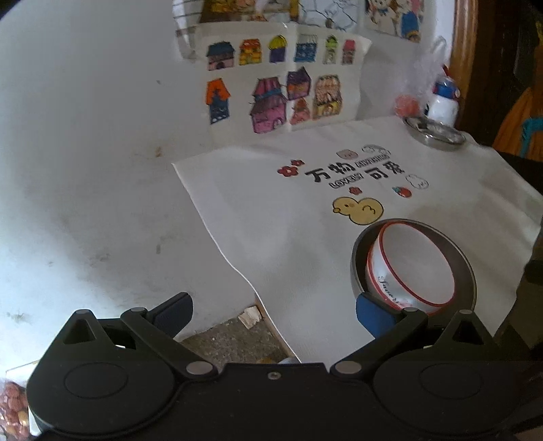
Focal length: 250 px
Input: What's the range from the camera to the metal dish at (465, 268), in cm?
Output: 19.0cm
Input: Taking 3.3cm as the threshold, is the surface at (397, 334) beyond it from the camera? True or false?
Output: true
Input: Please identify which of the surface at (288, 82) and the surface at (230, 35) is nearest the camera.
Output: the surface at (230, 35)
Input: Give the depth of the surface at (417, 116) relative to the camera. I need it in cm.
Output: 54.9cm
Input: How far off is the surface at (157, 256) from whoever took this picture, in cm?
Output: 53.3cm
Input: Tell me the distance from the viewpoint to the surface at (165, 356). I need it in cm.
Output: 6.2cm
